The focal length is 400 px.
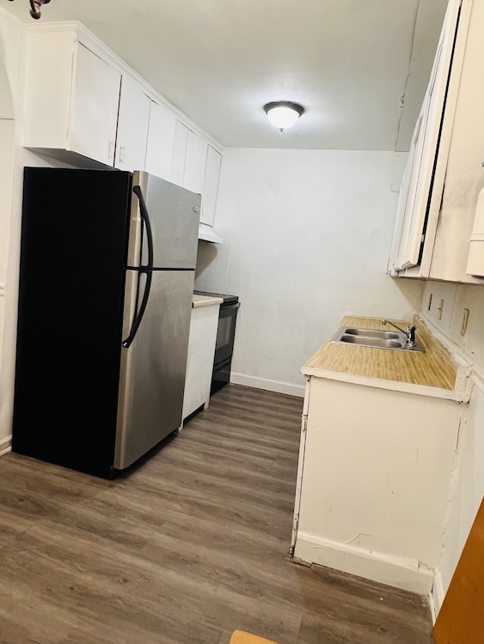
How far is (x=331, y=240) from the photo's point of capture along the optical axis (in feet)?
12.9

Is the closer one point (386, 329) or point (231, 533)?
point (231, 533)

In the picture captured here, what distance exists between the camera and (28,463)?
245 centimetres

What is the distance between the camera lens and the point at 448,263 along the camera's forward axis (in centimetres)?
106

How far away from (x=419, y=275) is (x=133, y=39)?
6.73 feet

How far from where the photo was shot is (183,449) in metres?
2.82

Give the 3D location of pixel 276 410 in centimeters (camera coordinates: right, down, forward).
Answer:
(32, 82, 375)

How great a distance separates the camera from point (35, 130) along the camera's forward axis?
226cm

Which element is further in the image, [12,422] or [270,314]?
[270,314]

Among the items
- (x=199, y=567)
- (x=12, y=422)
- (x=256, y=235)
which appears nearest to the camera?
(x=199, y=567)

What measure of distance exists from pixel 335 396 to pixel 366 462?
12.2 inches

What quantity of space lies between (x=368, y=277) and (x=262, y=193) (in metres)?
1.38

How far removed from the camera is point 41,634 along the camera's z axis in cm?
140

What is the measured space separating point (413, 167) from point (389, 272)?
1857 mm

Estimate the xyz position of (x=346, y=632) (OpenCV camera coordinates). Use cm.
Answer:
(38, 114, 150)

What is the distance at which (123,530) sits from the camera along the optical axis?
1.95m

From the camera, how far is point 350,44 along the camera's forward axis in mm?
1989

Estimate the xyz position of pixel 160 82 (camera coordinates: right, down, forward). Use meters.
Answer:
(-0.56, -1.65, 2.71)

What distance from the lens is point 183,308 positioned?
277 centimetres

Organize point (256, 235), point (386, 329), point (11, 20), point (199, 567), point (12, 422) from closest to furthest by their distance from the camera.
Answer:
1. point (199, 567)
2. point (11, 20)
3. point (12, 422)
4. point (386, 329)
5. point (256, 235)

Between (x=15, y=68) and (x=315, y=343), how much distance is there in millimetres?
3197

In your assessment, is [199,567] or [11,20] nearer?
[199,567]

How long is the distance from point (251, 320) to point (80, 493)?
8.11 ft
